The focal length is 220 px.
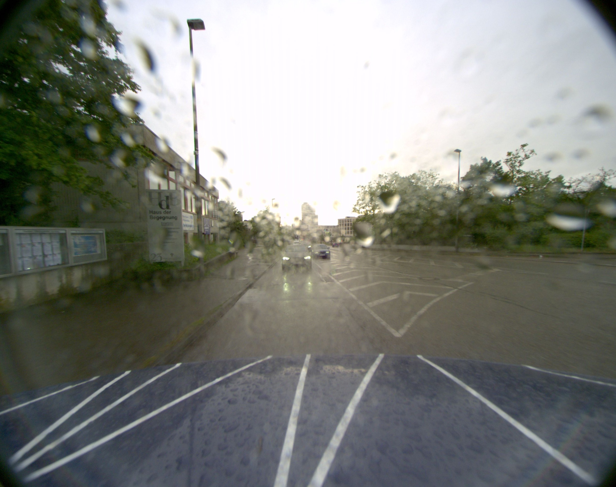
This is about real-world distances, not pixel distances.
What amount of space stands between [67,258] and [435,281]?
1175cm

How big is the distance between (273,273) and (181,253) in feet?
15.9

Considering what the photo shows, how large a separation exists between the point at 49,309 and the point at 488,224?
97.1 ft

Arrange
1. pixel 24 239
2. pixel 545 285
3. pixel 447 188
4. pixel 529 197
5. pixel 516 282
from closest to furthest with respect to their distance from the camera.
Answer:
1. pixel 24 239
2. pixel 545 285
3. pixel 516 282
4. pixel 529 197
5. pixel 447 188

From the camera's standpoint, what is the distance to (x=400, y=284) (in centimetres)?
805

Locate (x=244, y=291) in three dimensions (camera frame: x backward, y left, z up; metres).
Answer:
(-7.42, 2.22, -1.57)

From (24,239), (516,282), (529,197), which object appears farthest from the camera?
(529,197)

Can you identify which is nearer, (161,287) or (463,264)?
(161,287)

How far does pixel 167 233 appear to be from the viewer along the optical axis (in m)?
9.03

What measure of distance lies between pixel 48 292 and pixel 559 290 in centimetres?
1403

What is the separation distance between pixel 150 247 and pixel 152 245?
0.44 feet

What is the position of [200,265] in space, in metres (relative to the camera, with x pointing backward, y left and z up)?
(-8.89, 4.46, -0.79)

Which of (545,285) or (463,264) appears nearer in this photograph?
(545,285)

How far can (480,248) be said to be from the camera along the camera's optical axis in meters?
20.1

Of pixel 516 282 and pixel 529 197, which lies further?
pixel 529 197

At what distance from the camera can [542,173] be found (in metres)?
22.5

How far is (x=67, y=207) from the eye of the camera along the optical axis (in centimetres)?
948

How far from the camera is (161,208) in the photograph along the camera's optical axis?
8.87 metres

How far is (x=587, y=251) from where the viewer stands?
15.6 metres

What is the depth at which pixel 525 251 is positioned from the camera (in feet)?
57.4

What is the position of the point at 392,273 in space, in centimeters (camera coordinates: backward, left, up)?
(-1077, -415, -135)

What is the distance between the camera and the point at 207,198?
66.0ft

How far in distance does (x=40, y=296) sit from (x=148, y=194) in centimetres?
477
